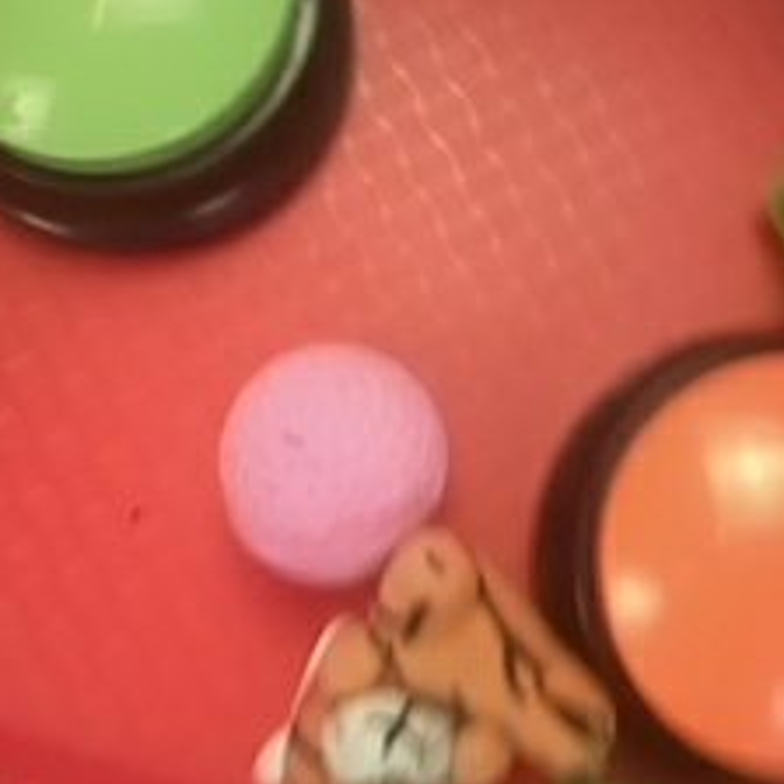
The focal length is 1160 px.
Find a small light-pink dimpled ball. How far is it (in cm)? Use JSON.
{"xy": [334, 442], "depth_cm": 19.2}
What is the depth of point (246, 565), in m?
0.220
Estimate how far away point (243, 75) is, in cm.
20.1
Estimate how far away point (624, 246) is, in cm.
23.3
